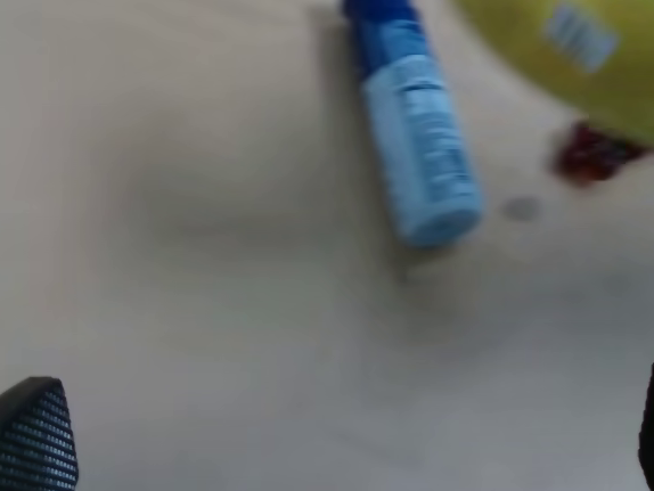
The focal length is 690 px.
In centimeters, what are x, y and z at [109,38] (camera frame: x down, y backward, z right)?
(-13.0, -44.3, -13.6)

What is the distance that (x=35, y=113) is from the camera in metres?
0.415

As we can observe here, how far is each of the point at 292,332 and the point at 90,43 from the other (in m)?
0.223

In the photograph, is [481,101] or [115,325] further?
[481,101]

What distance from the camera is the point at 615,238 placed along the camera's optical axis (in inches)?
17.07

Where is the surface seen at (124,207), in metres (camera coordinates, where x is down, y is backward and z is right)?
(-0.021, -0.397, -0.114)

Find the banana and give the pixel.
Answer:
(585, 50)

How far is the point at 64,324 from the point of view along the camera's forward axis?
367 mm

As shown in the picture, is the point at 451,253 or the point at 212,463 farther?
the point at 451,253

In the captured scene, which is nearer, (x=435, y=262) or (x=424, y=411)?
(x=424, y=411)

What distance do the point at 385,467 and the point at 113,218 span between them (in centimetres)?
20.2

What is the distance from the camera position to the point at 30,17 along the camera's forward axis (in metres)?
0.442

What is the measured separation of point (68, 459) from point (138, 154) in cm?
31.3

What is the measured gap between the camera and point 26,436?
104 mm

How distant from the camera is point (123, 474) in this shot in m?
0.341

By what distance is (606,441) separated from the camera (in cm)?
38.0

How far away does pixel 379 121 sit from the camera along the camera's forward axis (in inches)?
15.99

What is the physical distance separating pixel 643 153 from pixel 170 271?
11.96 inches
